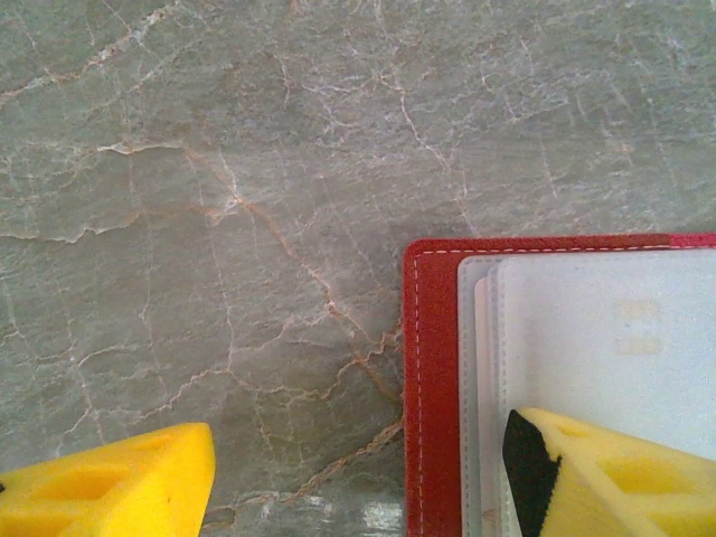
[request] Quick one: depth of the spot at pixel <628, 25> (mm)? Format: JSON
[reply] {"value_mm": 100}
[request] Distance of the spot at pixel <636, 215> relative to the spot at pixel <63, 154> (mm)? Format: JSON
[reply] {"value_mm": 146}
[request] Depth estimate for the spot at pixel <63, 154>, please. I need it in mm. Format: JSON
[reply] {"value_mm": 118}
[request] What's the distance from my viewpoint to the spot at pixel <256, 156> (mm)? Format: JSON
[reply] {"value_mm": 111}
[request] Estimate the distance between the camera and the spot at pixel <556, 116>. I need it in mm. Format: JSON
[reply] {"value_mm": 102}
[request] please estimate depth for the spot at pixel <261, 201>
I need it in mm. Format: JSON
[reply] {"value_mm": 111}
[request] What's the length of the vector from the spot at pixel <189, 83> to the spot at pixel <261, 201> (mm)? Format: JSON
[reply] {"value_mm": 37}
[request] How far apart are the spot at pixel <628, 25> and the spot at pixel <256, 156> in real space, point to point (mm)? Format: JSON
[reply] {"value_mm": 92}
